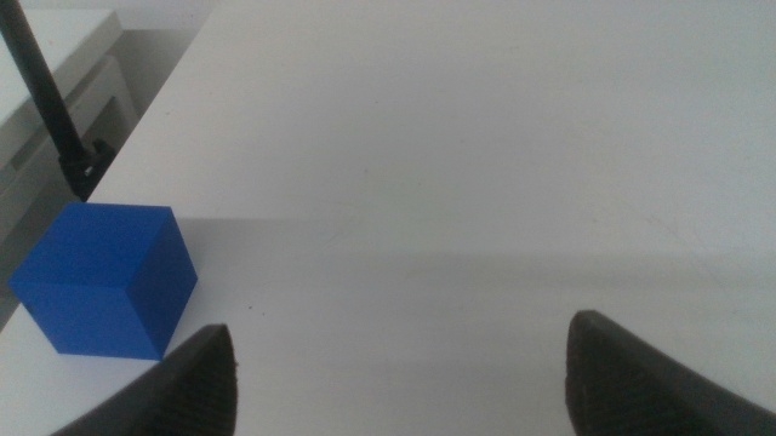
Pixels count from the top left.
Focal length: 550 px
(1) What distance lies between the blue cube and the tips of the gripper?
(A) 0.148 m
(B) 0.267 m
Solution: (A)
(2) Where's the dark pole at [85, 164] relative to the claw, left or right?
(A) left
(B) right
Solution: (A)
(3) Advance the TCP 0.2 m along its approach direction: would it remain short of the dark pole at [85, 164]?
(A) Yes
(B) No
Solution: (A)
